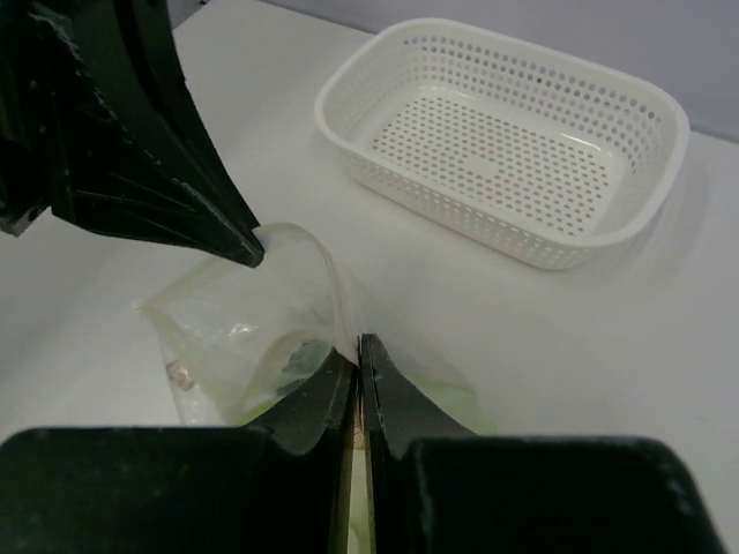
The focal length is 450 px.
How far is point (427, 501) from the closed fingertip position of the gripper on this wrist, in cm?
11.6

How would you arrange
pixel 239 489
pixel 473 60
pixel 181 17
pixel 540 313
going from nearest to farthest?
pixel 239 489
pixel 540 313
pixel 473 60
pixel 181 17

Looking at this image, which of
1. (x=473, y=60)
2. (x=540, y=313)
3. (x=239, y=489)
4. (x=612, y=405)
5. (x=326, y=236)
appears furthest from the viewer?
(x=473, y=60)

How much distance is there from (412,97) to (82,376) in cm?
50.1

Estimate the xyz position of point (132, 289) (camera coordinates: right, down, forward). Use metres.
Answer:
(-0.257, 0.009, 0.486)

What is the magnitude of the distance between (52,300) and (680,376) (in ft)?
2.069

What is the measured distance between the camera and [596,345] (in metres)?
0.417

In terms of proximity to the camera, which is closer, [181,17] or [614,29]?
[614,29]

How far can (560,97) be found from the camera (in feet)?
1.701

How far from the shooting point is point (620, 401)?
0.391m

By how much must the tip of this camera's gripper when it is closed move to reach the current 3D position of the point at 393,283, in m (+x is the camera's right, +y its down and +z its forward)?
(0.028, -0.018, 0.317)

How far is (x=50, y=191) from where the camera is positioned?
0.176 meters

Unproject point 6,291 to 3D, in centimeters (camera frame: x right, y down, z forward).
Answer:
(-40.4, 1.2, 49.7)

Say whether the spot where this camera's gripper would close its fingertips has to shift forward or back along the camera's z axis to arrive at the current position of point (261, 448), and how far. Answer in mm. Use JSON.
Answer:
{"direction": "back", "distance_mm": 116}

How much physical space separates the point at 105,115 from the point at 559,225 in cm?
43.7

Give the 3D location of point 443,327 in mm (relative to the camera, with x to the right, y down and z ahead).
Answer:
(72, 45, 437)

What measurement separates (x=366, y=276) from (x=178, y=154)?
1.022ft

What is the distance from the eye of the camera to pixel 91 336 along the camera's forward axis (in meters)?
0.462

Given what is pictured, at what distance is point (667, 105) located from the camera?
443 millimetres

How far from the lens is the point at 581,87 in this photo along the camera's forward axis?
49.8 centimetres

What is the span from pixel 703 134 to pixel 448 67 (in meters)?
0.322

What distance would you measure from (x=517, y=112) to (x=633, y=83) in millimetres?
131

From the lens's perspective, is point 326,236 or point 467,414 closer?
point 467,414

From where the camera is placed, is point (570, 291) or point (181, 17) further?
point (181, 17)

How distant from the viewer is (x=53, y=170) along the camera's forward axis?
0.166 meters

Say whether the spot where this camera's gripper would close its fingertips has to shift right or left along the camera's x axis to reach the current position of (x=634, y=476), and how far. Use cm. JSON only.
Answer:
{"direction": "right", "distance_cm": 2.3}

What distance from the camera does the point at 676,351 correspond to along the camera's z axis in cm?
40.8
